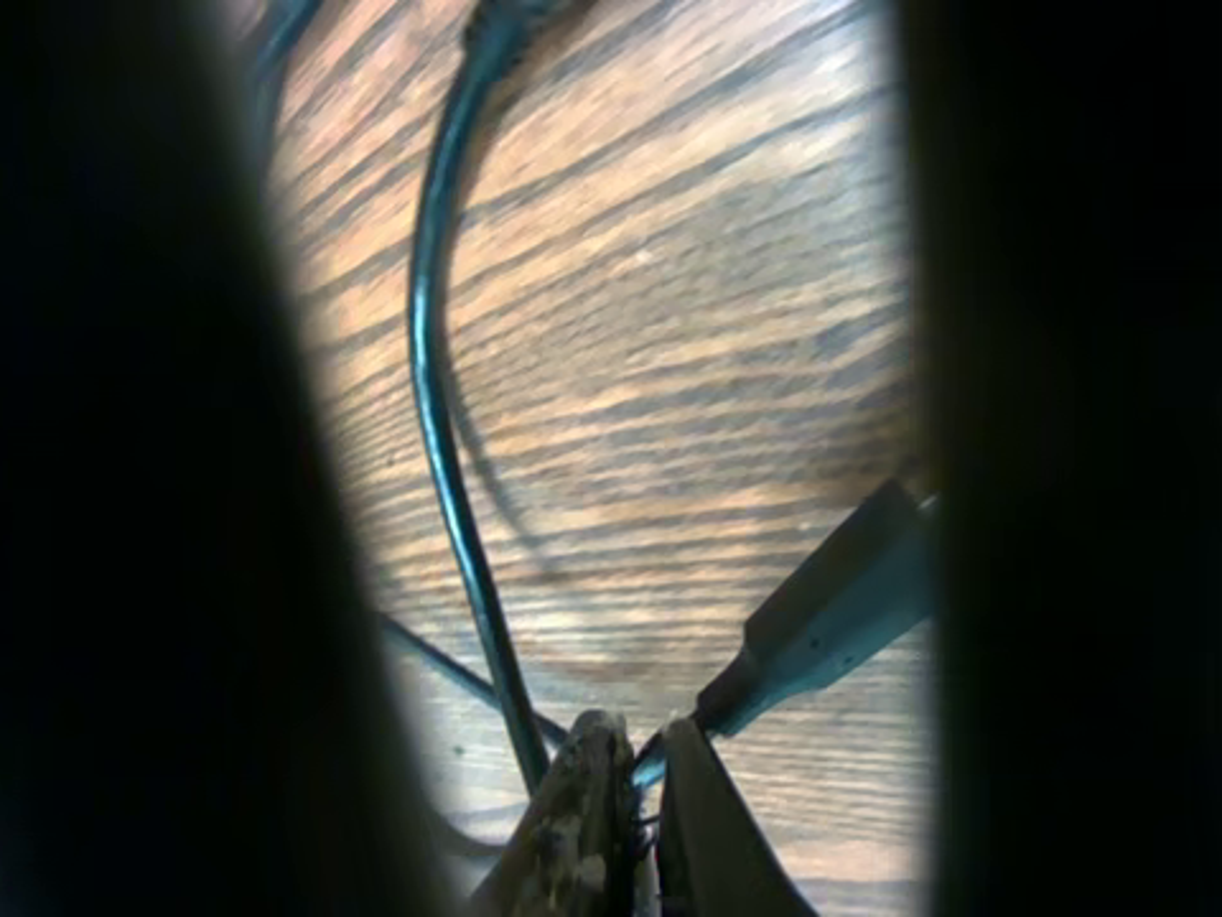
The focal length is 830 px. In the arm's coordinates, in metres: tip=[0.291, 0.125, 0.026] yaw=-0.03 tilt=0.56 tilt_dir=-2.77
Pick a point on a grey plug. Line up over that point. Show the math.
Grey plug: at (841, 612)
Going straight down, the gripper lands at: (782, 565)
Error right in the image ≈ 0.011 m
Error up in the image ≈ 0.000 m
Image right, in the arm's axes = (cos(yaw), sin(yaw)) = (cos(-0.03), sin(-0.03)) = (1.000, -0.030)
Image up, in the arm's axes = (-sin(yaw), cos(yaw)) = (0.030, 1.000)
Move = error right × image right + error up × image up = 0.011 × (1.000, -0.030) + 0.000 × (0.030, 1.000) = (0.011, 0.000) m
Goal = tip + move = (0.291, 0.125) + (0.011, 0.000) = (0.302, 0.125) m
Length of the move = √(0.011² + 0.000²) = 0.011 m
Lined up to begin with (within 0.02 m)? 0.011 < 0.02, so yes
